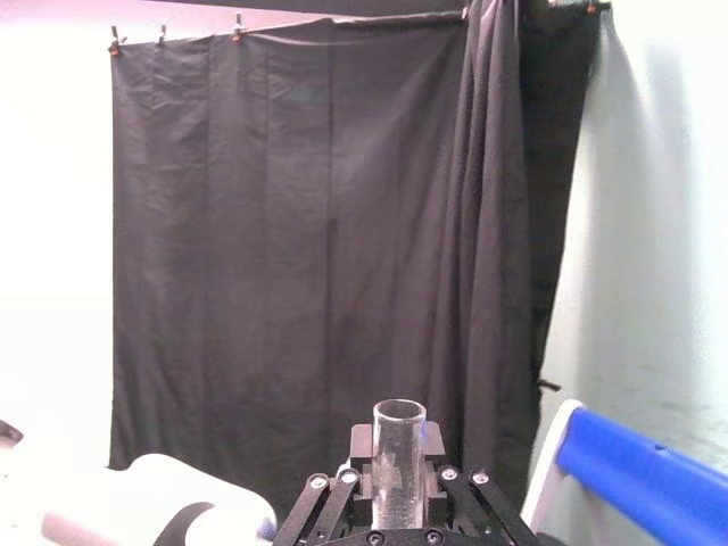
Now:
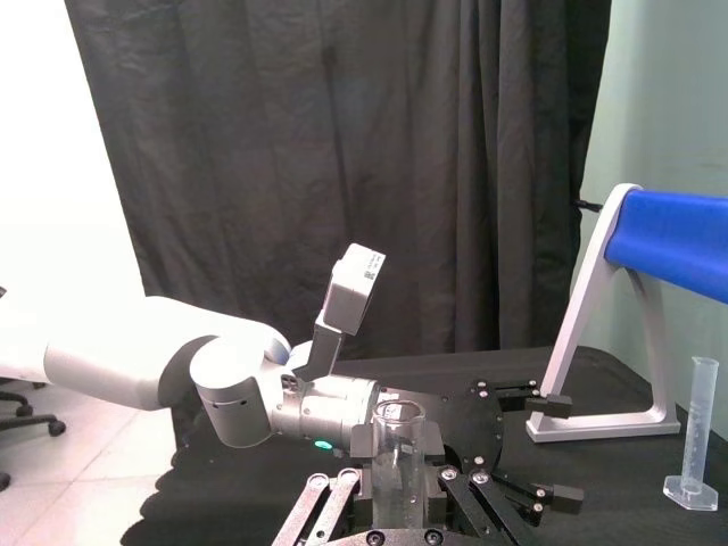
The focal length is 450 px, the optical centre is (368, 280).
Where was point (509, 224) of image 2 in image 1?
[476, 401]
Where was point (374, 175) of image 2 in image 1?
[357, 332]
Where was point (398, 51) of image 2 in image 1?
[391, 231]
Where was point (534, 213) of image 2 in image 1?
[498, 393]
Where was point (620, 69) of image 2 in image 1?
[575, 272]
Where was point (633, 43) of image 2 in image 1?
[584, 254]
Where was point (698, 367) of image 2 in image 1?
out of view
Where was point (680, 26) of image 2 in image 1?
[619, 252]
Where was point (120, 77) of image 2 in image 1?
[142, 214]
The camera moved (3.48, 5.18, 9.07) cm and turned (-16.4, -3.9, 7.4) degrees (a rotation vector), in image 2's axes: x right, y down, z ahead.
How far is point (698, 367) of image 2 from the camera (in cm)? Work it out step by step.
In image 1: out of view, so can't triangulate
Estimated depth ≈ 37.3 cm
